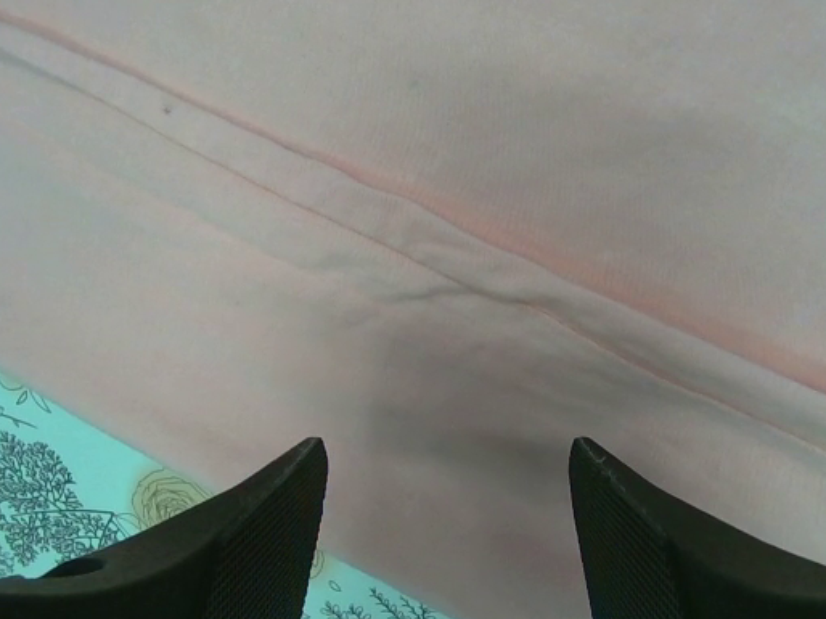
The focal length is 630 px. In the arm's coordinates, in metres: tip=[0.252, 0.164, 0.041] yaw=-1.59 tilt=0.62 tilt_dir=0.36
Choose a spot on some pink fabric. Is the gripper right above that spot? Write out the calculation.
Pink fabric: pixel (449, 227)
Spot straight below the gripper: (474, 409)
Gap right in the image ≈ -0.007 m
Gap up in the image ≈ 0.050 m
Image right, in the arm's axes = (cos(yaw), sin(yaw)) = (cos(-1.59), sin(-1.59)) = (-0.019, -1.000)
Image up, in the arm's axes = (-sin(yaw), cos(yaw)) = (1.000, -0.019)
Move = gap right × image right + gap up × image up = -0.007 × (-0.019, -1.000) + 0.050 × (1.000, -0.019) = (0.050, 0.006) m
Target = tip + move = (0.252, 0.164) + (0.050, 0.006) = (0.302, 0.170) m
Distance to move = √(0.050² + 0.006²) = 0.050 m
Lined up (within 0.02 m)? 0.050 ≥ 0.02, so no
